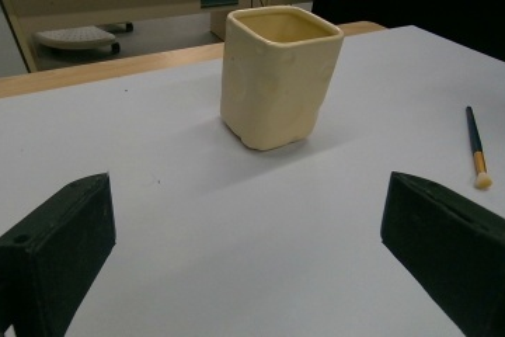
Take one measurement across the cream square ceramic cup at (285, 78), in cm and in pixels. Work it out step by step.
True span: about 9.9 cm
Endpoints: (221, 74), (330, 82)
Span in the image = sqrt((330 - 221)^2 + (82 - 74)^2) = 109 px
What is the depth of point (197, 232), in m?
0.231
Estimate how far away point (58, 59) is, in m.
1.684
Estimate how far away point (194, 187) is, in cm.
26.4
